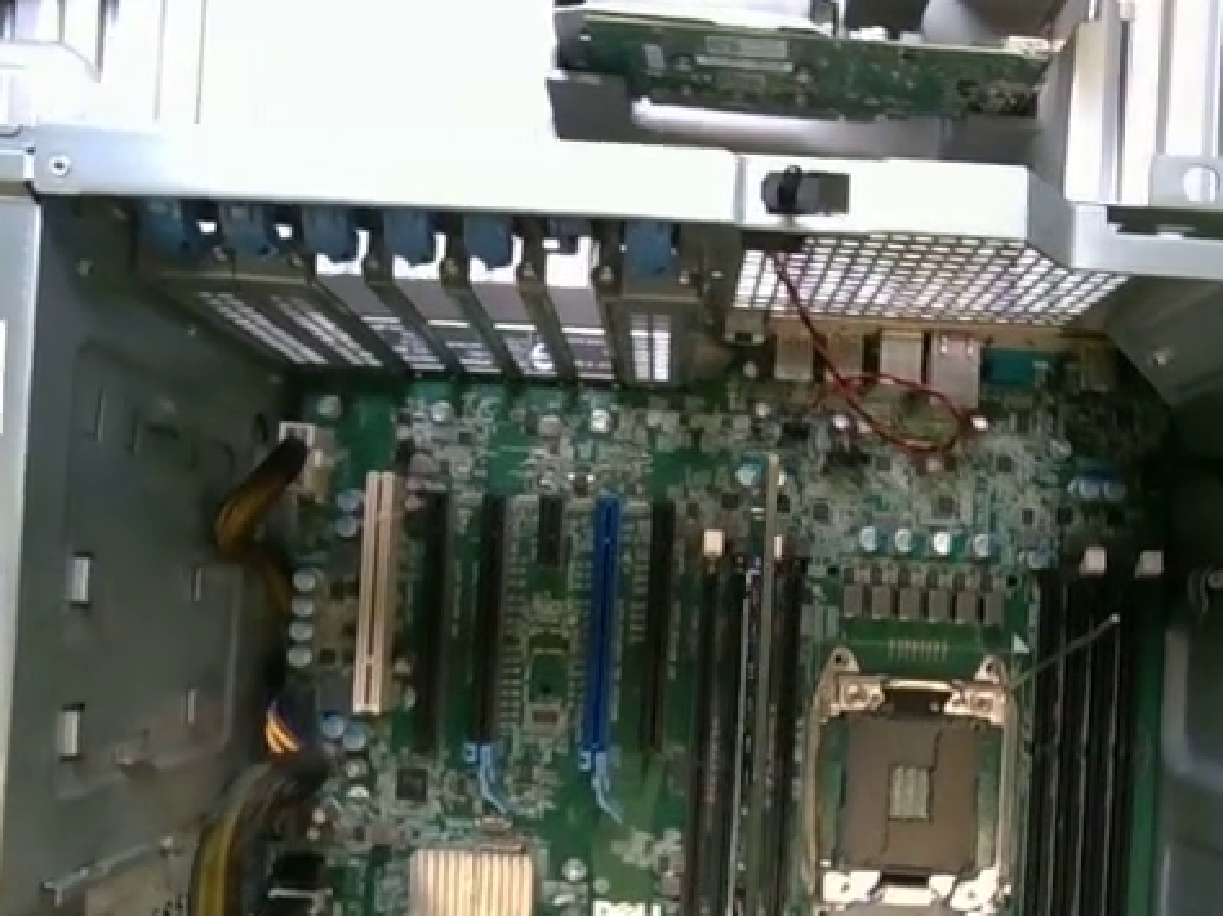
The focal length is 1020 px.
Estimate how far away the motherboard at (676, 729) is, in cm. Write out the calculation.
Real size ≈ 30.6 cm
Opposite edges: (325, 745), (1155, 708)
Size in pixels = sqrt((1155 - 325)^2 + (745 - 708)^2) = 831 px
Distance from the camera = focal length * real size / size in pixels = 1020 * 30.6 / 831 = 37.6 cm
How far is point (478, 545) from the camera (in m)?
0.369
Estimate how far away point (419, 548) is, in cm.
37.5
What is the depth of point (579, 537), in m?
0.376
